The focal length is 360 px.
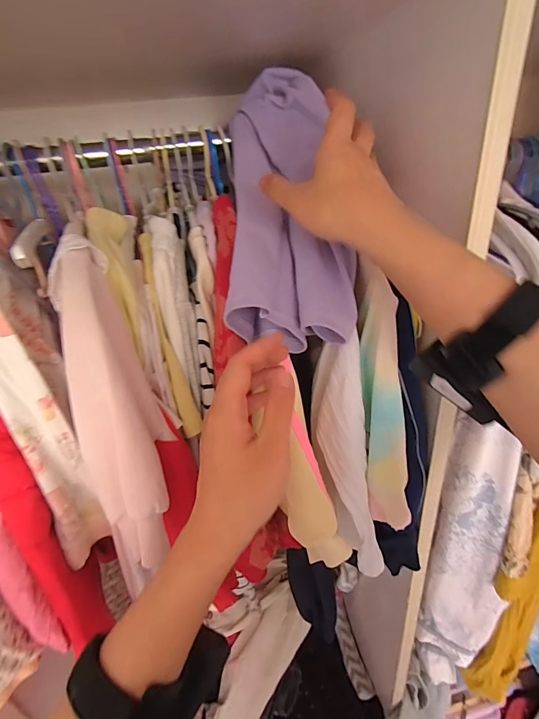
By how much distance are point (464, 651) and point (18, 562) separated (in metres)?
0.650

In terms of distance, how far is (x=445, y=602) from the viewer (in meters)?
0.557

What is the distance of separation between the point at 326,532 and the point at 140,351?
9.89 inches

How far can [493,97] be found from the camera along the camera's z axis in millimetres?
238

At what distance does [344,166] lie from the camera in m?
0.256

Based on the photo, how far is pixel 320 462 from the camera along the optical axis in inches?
14.66

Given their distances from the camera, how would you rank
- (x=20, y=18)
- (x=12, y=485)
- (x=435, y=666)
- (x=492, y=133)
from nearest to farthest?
(x=492, y=133)
(x=12, y=485)
(x=20, y=18)
(x=435, y=666)

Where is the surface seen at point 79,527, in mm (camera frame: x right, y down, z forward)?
(-196, 173, 373)

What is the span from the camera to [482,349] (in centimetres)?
21.4

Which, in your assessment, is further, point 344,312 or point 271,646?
point 271,646

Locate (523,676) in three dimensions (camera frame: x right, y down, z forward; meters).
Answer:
(0.608, 0.759, 0.867)

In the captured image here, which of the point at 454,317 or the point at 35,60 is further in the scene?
the point at 35,60

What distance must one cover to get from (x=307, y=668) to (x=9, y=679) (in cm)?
62.3

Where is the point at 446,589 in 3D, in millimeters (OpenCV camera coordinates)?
(267, 347, 547)

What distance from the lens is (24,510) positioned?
0.330 m

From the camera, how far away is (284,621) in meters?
0.708

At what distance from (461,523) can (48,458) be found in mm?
506

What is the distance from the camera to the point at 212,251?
1.190ft

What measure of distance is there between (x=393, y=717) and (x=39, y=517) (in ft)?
2.372

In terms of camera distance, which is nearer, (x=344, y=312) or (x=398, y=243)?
(x=398, y=243)

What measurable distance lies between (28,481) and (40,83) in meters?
0.536

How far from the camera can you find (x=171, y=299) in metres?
0.366

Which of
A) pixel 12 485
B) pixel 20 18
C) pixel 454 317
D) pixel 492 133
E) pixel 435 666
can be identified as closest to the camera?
pixel 454 317
